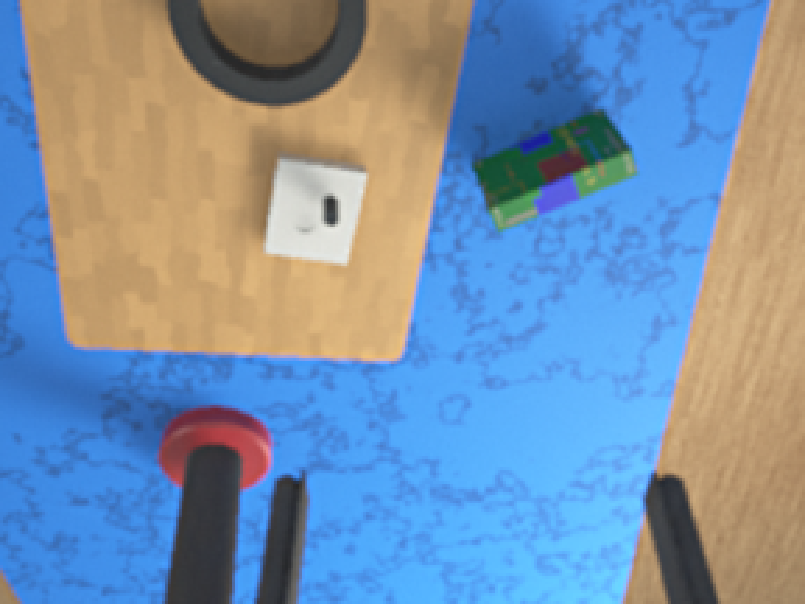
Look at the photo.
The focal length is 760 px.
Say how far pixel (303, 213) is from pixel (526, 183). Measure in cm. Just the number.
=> 14.7
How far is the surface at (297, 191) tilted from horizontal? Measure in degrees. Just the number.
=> 0
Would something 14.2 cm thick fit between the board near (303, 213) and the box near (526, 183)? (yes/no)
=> no
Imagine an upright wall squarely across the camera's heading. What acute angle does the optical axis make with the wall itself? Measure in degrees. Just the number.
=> 38
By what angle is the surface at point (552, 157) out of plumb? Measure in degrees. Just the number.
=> 0
